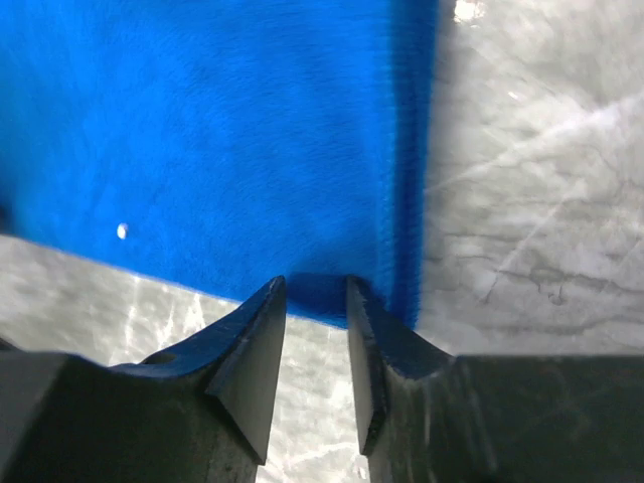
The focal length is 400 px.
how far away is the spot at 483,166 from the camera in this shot roughly 116mm
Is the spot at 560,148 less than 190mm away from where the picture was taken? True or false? true
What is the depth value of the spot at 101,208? roughly 215mm
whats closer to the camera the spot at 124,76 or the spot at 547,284 the spot at 547,284
